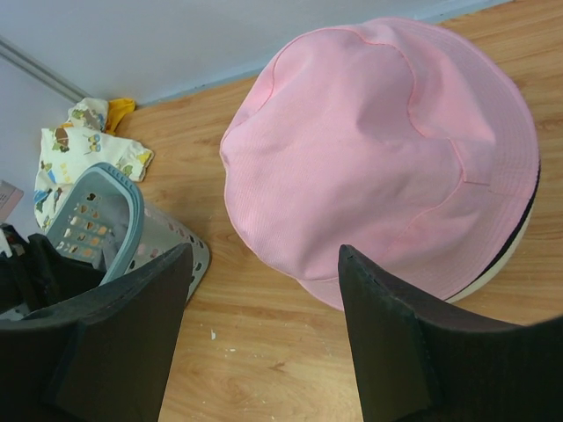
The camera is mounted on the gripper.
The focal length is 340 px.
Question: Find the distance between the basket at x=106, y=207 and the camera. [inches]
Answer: 20.5 in

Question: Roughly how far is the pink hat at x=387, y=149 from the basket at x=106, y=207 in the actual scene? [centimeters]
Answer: 47.1 cm

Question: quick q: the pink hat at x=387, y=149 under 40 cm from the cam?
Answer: yes

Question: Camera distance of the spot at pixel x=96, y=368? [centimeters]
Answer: 7.2 cm

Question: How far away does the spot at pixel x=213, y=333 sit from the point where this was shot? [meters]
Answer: 0.496 m

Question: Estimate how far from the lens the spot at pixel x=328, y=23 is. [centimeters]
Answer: 56.5 cm

